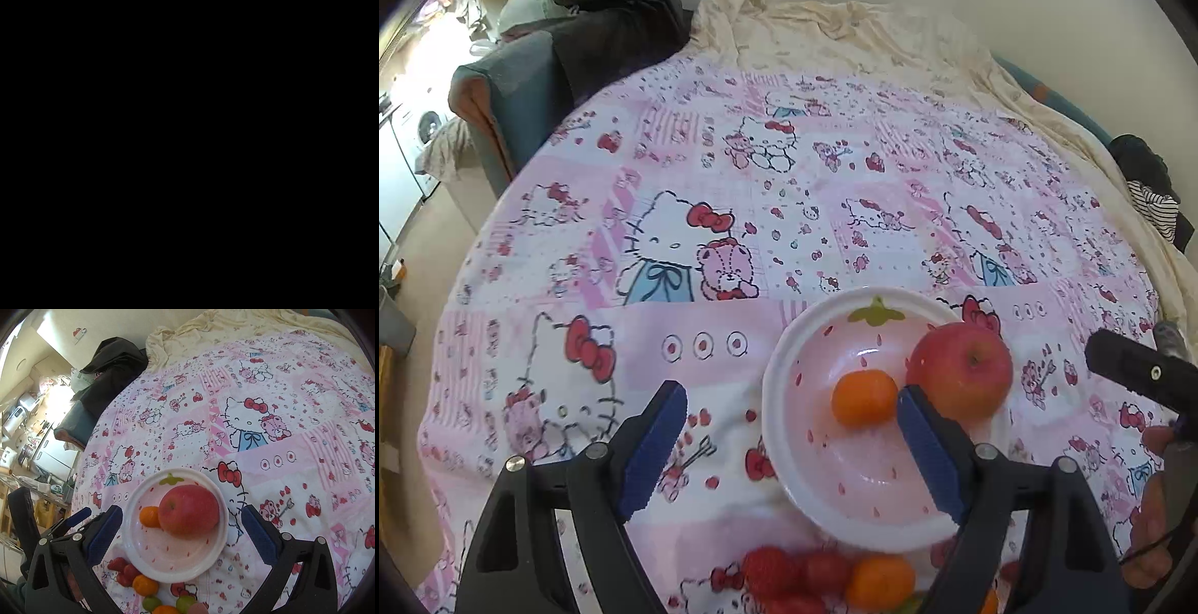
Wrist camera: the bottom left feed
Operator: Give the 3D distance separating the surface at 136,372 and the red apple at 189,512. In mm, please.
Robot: About 1086 millimetres
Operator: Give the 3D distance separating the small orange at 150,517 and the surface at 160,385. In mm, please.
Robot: About 483 millimetres
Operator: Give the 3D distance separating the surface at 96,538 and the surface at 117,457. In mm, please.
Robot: About 358 millimetres
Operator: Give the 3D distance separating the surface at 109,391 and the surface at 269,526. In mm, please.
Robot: About 888 millimetres
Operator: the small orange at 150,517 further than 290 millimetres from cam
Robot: No
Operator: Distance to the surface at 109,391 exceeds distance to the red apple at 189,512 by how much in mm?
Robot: About 511 millimetres
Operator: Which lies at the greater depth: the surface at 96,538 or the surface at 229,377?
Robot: The surface at 229,377
